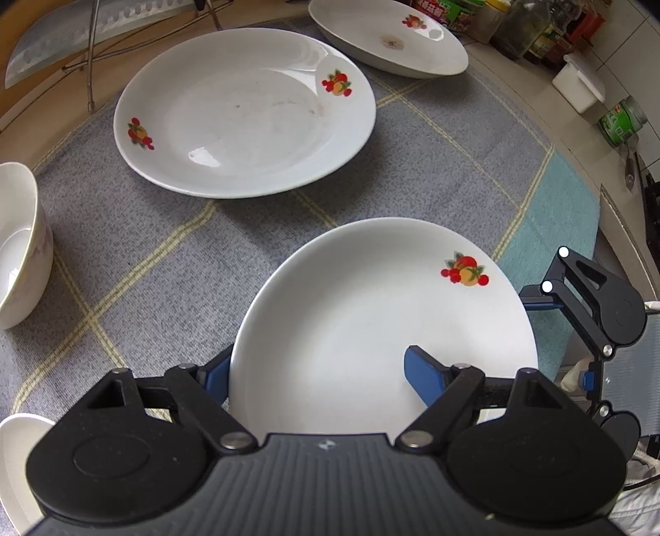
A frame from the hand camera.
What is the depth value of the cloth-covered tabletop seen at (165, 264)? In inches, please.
6.4 inches.

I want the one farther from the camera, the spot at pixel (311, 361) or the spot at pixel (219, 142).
The spot at pixel (219, 142).

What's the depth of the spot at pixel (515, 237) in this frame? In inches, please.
8.8 inches.

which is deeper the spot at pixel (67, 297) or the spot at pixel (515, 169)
The spot at pixel (515, 169).

